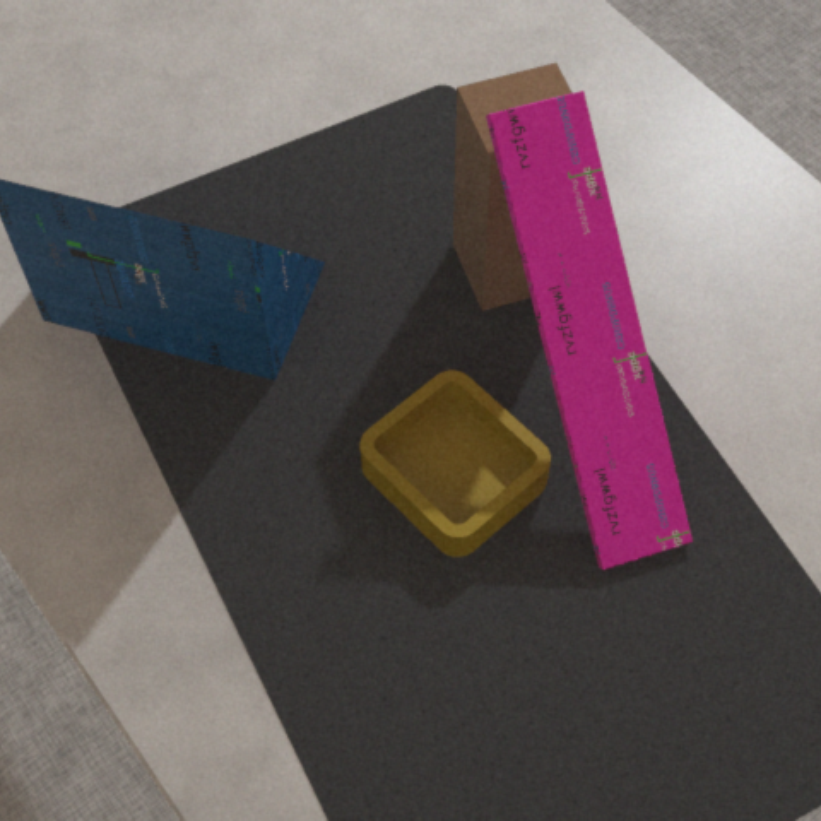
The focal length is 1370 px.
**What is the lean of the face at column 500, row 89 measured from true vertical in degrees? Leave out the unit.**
90

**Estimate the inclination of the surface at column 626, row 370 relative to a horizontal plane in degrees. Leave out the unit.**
37

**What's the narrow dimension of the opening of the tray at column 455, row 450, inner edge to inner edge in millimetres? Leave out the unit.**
61

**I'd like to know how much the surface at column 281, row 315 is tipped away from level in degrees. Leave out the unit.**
90

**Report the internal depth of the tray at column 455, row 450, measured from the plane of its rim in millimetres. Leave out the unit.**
17

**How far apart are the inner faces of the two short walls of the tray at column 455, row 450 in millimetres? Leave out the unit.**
68

